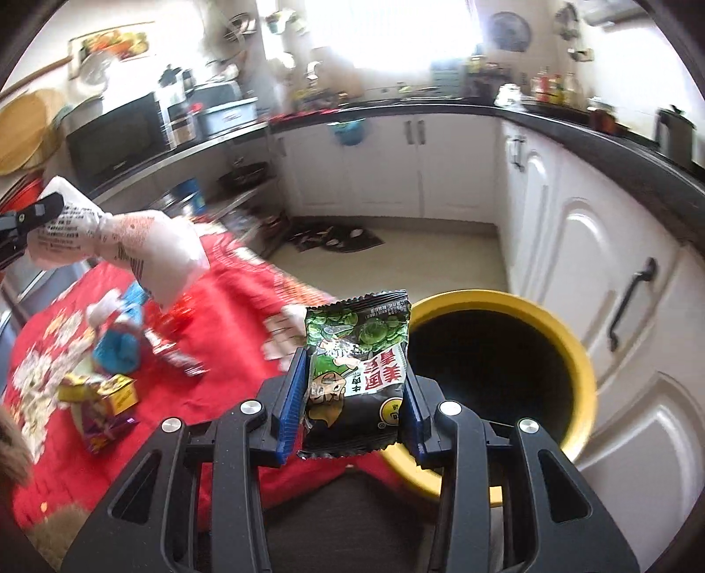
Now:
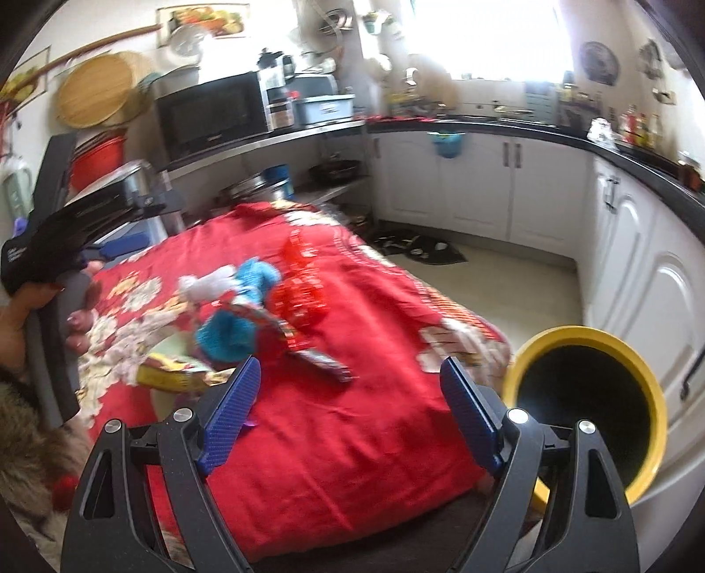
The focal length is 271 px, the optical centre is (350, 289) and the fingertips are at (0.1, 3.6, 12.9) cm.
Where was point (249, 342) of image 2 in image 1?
[133, 353]
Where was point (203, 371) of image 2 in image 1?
[98, 382]
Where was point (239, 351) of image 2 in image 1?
[128, 362]
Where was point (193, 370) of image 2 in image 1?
[90, 382]
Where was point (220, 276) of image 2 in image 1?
[108, 299]
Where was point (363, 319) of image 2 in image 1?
[221, 318]
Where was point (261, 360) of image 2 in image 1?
[143, 367]
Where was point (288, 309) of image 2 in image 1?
[158, 319]
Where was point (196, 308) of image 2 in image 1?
[96, 331]
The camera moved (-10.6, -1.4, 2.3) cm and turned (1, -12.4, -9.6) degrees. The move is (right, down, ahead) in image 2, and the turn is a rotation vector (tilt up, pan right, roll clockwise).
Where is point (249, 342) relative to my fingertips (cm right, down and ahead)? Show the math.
Same point in image 1: (133, 353)
Lens distortion: too large to triangulate
Depth by eye: about 26.6 cm
Right of the camera: about -10.6 cm
Down from the camera: about 5.5 cm
From the fingertips = (right, down, depth) - fingertips = (-10.6, 5.5, 26.6) - (0.1, 3.6, 12.9) = (-10.7, 1.9, 13.7) cm
Is that point where the fingertips would close? no
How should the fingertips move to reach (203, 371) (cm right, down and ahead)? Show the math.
Same point in image 1: (98, 382)
Lens distortion: too large to triangulate
Depth by eye: about 20.9 cm
Right of the camera: about -13.1 cm
Down from the camera: about 7.3 cm
From the fingertips = (right, down, depth) - fingertips = (-13.1, 7.3, 20.9) - (0.1, 3.6, 12.9) = (-13.2, 3.7, 8.0) cm
Is that point where the fingertips would close? no
